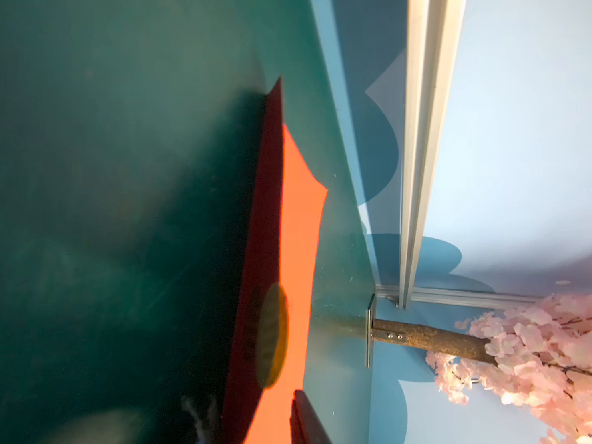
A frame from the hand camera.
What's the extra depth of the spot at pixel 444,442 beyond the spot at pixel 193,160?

68.2 cm

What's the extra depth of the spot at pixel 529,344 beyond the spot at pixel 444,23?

39.2 cm

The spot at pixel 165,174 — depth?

7.6 cm

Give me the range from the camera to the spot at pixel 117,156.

6.2 cm

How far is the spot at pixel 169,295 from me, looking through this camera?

7.8 cm

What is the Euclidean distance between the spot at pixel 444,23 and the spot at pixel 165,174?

19.8 cm

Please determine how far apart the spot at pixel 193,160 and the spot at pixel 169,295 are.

4.3 cm

